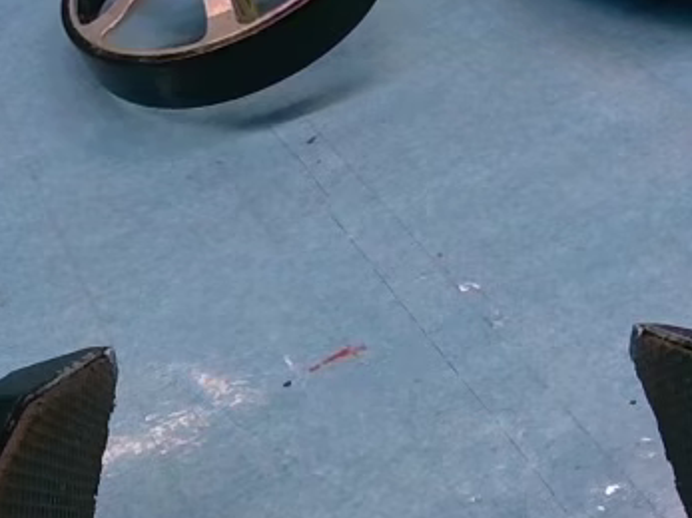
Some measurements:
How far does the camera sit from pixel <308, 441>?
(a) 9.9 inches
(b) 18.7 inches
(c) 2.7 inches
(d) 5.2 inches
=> (d)
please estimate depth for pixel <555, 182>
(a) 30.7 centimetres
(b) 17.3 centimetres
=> (b)
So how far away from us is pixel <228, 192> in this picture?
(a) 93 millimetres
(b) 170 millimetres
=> (b)
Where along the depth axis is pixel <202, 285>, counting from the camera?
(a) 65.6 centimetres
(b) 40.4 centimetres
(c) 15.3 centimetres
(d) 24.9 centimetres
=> (c)
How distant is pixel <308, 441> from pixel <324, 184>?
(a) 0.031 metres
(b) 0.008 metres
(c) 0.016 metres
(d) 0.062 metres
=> (d)
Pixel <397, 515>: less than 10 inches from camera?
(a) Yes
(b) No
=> (a)
